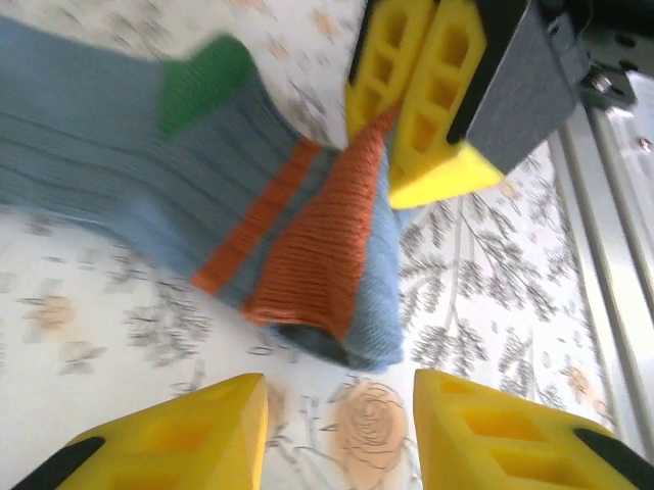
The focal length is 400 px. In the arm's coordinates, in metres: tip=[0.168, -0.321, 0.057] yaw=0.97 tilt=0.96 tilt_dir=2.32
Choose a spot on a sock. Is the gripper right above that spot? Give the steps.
Sock: at (176, 158)
Where the gripper would land: (298, 408)
Error right in the image ≈ -0.050 m
Error up in the image ≈ 0.080 m
Image right, in the arm's axes = (cos(yaw), sin(yaw)) = (cos(0.97), sin(0.97)) = (0.565, 0.825)
Image up, in the arm's axes = (-sin(yaw), cos(yaw)) = (-0.825, 0.565)
Move = error right · image right + error up · image up = -0.050 · (0.565, 0.825) + 0.080 · (-0.825, 0.565) = (-0.094, 0.004) m
Target = tip + move = (0.168, -0.321) + (-0.094, 0.004) = (0.074, -0.317) m
Length of the move = √((-0.094)² + 0.004²) = 0.094 m
Lined up (within 0.02 m)? 0.094 ≥ 0.02, so no
